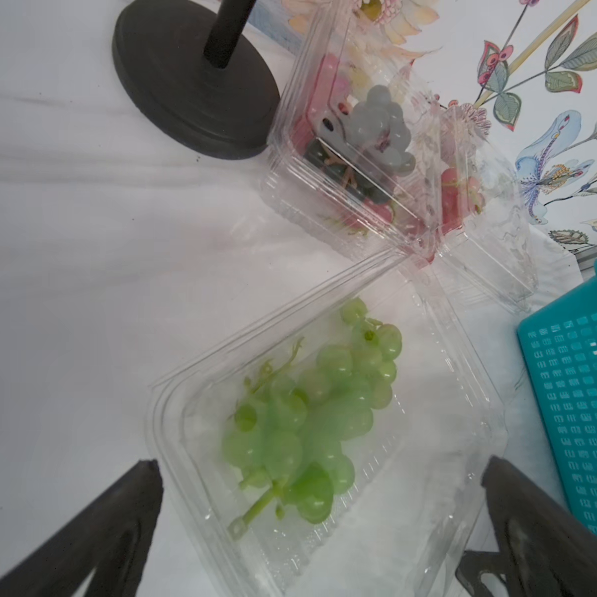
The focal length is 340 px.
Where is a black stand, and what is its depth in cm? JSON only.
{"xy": [194, 75], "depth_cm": 21.1}
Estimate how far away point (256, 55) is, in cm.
25.2
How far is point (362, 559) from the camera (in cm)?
19.4
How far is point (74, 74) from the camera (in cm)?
18.5
